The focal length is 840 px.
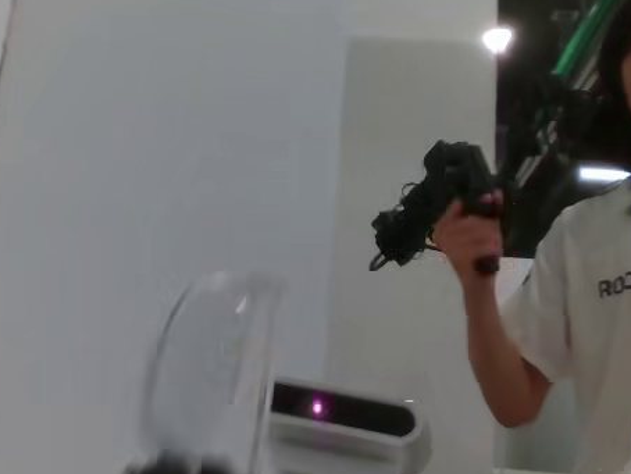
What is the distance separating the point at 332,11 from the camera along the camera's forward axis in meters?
1.030

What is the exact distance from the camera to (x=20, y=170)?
92.5 cm

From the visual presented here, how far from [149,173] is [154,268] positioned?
0.113 m

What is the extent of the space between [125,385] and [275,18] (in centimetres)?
46.8

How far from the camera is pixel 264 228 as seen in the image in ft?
3.056

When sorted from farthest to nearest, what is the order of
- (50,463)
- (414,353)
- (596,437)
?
(414,353) > (596,437) > (50,463)

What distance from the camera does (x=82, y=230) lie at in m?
0.911

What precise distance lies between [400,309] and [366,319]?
86 mm

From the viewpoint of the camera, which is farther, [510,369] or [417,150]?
[417,150]

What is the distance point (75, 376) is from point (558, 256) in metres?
0.701

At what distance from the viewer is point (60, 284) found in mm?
889

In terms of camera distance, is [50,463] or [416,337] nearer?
[50,463]

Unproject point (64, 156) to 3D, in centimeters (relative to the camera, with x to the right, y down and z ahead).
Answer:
(-28.0, -9.0, 93.6)

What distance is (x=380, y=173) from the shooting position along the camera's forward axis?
2.090 meters

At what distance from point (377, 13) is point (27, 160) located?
1478mm

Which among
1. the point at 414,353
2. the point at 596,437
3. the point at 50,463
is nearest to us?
the point at 50,463

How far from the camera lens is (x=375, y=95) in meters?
2.156

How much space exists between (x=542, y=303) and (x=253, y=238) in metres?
0.498

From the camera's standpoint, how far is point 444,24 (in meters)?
2.234

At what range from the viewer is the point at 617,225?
1.171 metres

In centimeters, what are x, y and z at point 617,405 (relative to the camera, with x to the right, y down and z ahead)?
(38.9, 21.7, 112.9)

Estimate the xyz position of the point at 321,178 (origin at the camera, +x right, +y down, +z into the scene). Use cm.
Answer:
(0.7, -6.6, 95.9)
